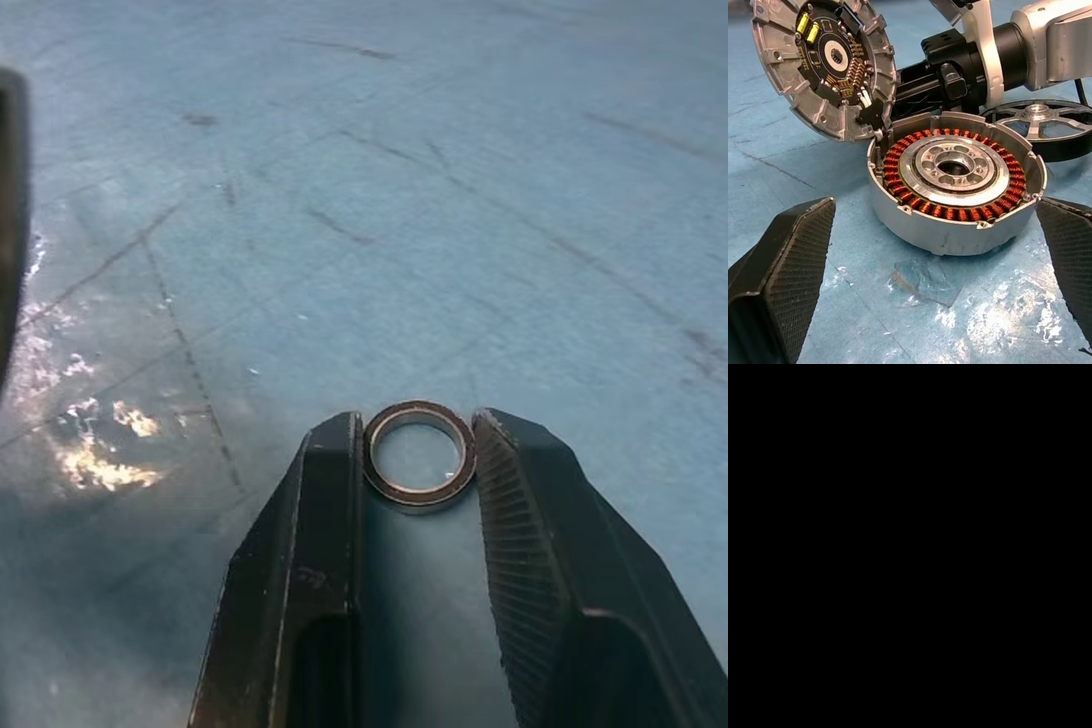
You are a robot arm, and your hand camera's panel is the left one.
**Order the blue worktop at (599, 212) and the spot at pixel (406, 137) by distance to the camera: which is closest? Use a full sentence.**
Of the blue worktop at (599, 212) and the spot at pixel (406, 137), the one in front from the camera's view is the blue worktop at (599, 212).

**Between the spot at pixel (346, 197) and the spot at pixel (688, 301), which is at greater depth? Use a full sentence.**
Of the spot at pixel (346, 197) and the spot at pixel (688, 301), the one farther from the camera is the spot at pixel (346, 197).

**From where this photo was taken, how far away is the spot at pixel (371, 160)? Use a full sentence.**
Along the camera's viewing axis, the spot at pixel (371, 160) is 6.6 inches out.

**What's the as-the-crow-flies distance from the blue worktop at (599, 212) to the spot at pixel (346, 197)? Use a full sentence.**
The 3D distance between the blue worktop at (599, 212) and the spot at pixel (346, 197) comes to 2.5 inches.

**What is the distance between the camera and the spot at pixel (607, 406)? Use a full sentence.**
The picture puts the spot at pixel (607, 406) at a depth of 4.4 inches.

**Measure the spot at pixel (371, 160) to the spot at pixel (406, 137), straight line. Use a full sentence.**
The Euclidean distance from the spot at pixel (371, 160) to the spot at pixel (406, 137) measures 0.6 inches.

